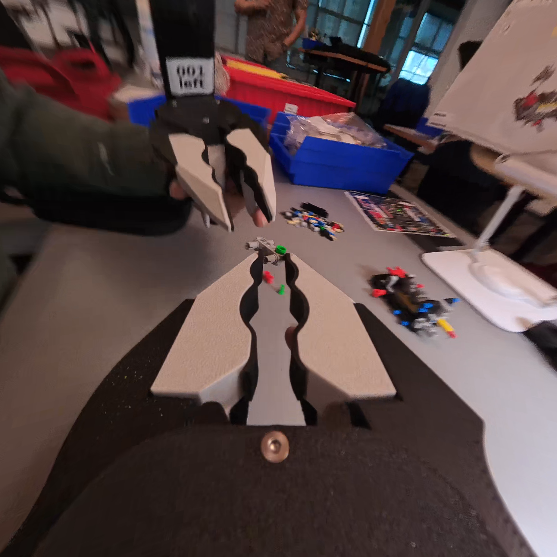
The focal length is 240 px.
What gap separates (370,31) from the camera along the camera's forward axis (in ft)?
11.592

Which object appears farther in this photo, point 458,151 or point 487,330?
point 458,151

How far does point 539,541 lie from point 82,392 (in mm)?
335

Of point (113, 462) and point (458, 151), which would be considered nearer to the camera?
point (113, 462)

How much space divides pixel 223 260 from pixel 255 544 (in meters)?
0.287

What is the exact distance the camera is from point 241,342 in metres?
0.077

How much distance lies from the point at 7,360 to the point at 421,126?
270.5 cm

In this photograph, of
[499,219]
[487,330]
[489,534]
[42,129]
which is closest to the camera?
[489,534]

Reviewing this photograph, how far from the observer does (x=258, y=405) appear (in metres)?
0.193

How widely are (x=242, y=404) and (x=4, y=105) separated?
392mm

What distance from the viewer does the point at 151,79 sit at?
89.5 centimetres

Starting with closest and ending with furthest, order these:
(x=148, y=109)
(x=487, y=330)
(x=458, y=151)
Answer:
(x=487, y=330) → (x=148, y=109) → (x=458, y=151)

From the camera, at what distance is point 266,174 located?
0.595 ft

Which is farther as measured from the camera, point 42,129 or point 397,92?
point 397,92

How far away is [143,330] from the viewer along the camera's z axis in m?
0.216

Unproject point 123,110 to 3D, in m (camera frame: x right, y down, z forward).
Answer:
(-0.377, -0.410, 0.586)

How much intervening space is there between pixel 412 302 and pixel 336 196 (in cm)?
32.6

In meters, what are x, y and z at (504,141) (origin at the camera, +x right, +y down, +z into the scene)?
(0.320, -0.194, 0.344)

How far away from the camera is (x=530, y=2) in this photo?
1.129ft

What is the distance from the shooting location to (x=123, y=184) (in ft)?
1.002

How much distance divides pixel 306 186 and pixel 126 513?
0.578 meters

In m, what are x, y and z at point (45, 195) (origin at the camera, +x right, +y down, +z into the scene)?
(-0.287, -0.102, 0.296)

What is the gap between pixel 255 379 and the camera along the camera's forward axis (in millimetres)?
180
